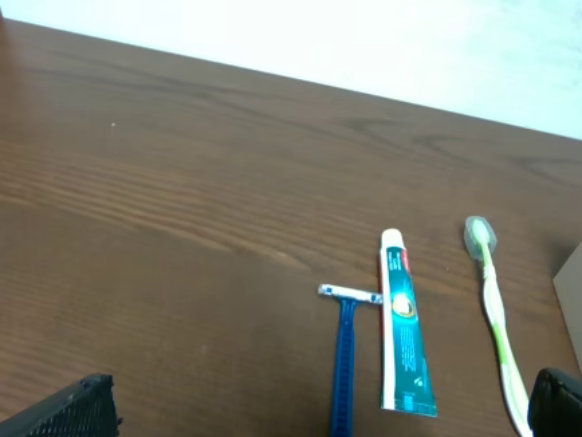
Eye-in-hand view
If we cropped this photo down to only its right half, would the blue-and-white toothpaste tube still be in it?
yes
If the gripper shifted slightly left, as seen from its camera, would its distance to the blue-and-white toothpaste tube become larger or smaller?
larger
